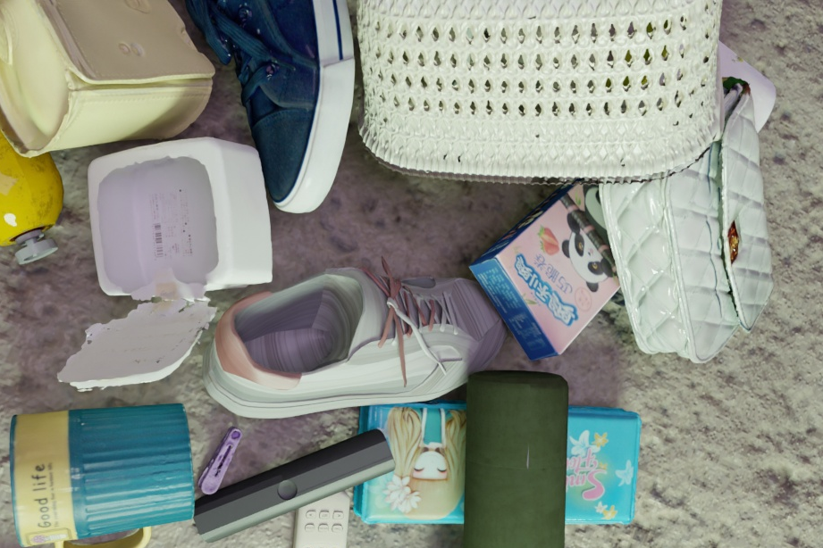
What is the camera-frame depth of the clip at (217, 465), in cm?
58.4
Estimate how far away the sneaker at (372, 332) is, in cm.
56.6
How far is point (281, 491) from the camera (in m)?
0.576
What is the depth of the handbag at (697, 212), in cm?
62.6
